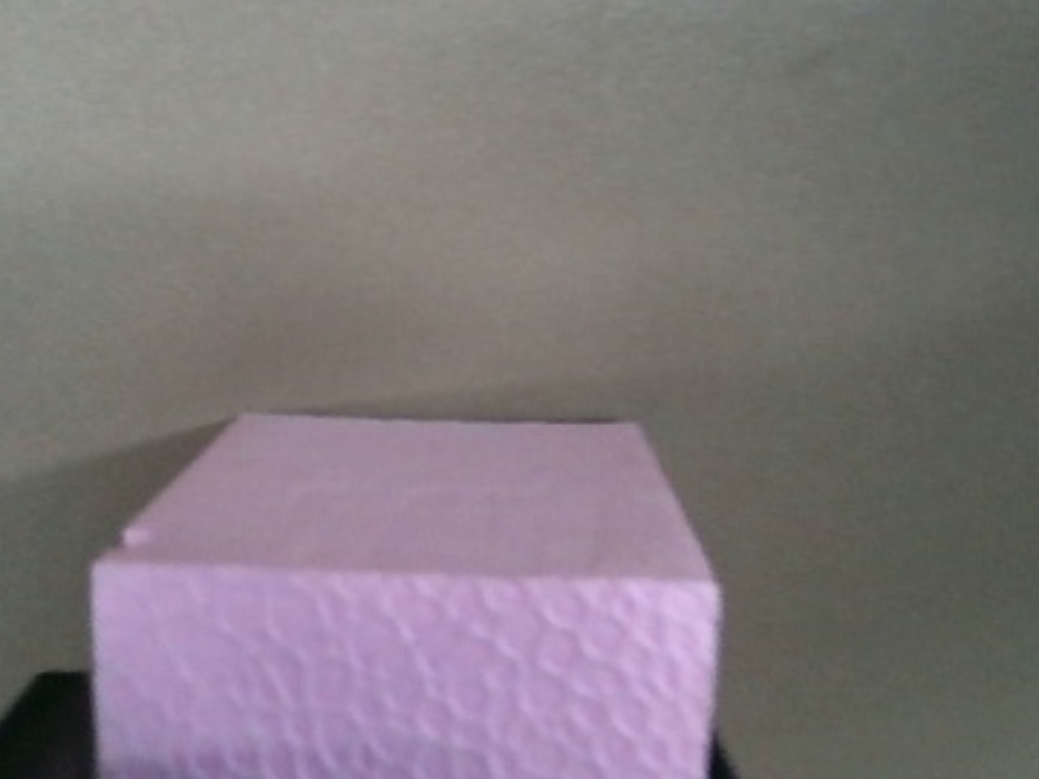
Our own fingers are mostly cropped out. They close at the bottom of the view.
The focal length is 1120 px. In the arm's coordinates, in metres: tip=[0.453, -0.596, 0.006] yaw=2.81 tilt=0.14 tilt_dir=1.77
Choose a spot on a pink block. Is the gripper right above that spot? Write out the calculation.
Pink block: at (405, 653)
Spot straight below the gripper: (366, 755)
Gap right in the image ≈ 0.005 m
Gap up in the image ≈ 0.042 m
Image right, in the arm's axes = (cos(yaw), sin(yaw)) = (cos(2.81), sin(2.81)) = (-0.946, 0.326)
Image up, in the arm's axes = (-sin(yaw), cos(yaw)) = (-0.326, -0.946)
Move = gap right · image right + gap up · image up = 0.005 · (-0.946, 0.326) + 0.042 · (-0.326, -0.946) = (-0.018, -0.038) m
New position = tip + move = (0.453, -0.596) + (-0.018, -0.038) = (0.435, -0.634) m
Length of the move = √((-0.018)² + (-0.038)²) = 0.042 m
Lined up (within 0.02 m)? 0.042 ≥ 0.02, so no
